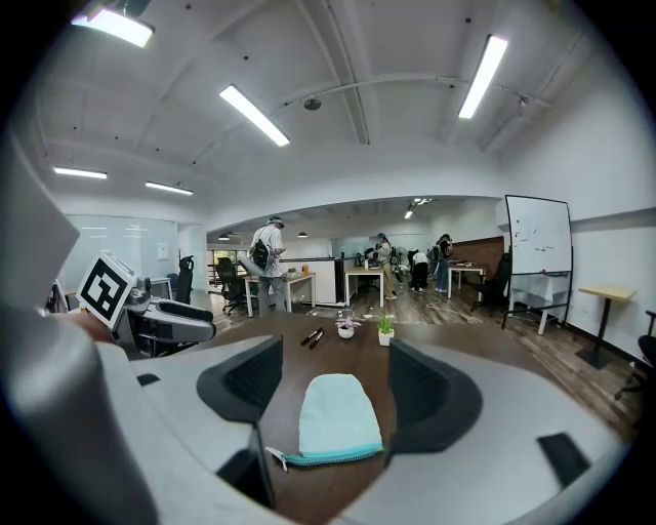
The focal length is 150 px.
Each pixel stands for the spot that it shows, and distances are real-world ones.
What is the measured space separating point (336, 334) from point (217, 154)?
176.46 inches

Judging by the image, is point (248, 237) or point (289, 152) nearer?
point (289, 152)

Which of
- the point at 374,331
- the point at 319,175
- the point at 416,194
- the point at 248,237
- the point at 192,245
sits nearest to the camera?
the point at 374,331

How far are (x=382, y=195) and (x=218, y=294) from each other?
5.367 metres

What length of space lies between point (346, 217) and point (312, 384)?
5.486m

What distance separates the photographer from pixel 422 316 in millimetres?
2248

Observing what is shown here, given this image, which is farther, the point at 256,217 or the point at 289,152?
the point at 256,217

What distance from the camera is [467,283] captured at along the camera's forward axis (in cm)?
365.2

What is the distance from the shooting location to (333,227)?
5520 millimetres

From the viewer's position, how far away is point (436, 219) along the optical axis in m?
4.653

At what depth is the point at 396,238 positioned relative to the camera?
5.126m

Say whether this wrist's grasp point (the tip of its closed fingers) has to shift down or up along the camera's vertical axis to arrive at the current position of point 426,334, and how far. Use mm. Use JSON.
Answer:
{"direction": "down", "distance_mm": 234}

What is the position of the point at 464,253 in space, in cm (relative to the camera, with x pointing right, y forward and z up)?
(398.0, 382.2, 28.6)

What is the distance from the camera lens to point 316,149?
2.953m

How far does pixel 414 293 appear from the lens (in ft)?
11.783

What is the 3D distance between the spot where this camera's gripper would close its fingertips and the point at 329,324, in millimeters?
660

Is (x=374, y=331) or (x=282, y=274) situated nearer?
(x=374, y=331)

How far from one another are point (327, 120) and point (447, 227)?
190.28 inches

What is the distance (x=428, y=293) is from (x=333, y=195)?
3235 millimetres

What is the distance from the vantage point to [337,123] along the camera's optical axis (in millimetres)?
2287

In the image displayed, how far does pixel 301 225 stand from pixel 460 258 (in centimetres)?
554.8

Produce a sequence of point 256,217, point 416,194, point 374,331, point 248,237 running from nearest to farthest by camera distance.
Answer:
1. point 374,331
2. point 416,194
3. point 256,217
4. point 248,237

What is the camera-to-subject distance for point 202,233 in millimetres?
4207

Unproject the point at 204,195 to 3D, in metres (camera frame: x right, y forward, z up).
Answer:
(-4.275, 4.068, 2.274)

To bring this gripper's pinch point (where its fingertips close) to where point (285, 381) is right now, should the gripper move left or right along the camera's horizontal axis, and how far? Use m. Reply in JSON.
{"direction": "left", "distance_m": 0.121}

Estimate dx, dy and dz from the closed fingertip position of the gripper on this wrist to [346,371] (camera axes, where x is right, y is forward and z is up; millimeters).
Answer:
(49, 284, -258)

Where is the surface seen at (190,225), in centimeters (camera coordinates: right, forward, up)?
(-449.6, 381.0, 120.9)
